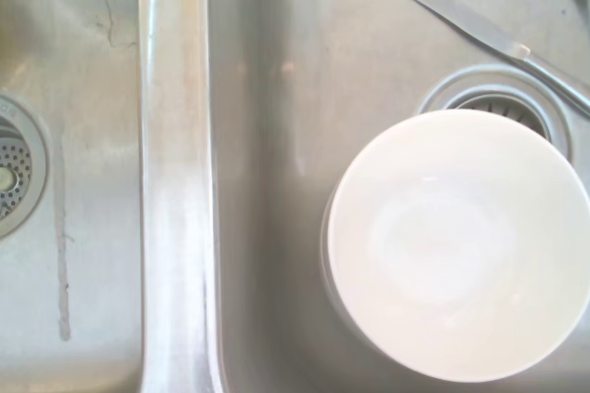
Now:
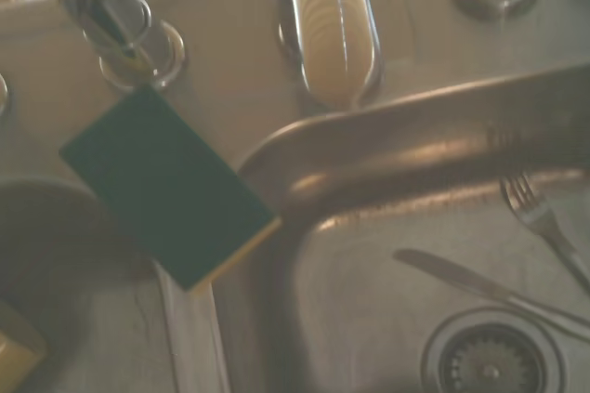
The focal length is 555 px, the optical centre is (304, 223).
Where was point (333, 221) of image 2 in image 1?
out of view
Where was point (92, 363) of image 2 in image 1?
[41, 58]
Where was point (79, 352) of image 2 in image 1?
[28, 44]
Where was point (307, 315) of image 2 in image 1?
[297, 45]
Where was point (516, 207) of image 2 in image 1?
out of view
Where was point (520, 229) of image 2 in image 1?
out of view
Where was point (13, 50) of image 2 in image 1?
out of view
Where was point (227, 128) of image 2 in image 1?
out of view
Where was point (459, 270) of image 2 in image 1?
[478, 22]
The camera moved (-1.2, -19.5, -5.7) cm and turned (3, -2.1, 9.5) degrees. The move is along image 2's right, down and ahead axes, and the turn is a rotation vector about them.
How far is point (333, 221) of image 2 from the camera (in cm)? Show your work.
Match in image 1: out of view, so can't triangulate
Estimated depth: about 50.2 cm
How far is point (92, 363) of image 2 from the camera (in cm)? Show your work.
Match in image 1: (41, 58)
Lens distortion: small
Without the rotation = (41, 58) rotated by (-3, 2.1, -9.5) degrees = (48, 134)
Parallax in y = 134 - 363 = -229 px
Pixels from centre = 134 - 223 = -89 px
Depth = (focal length * move down - pixels from centre * move ahead) / parallax = (555 * (-19.5) - (-89) * (-5.7)) / (-229) = (-10822.5 - 507.3) / (-229) = -11329.8 / (-229) = 49.5 cm
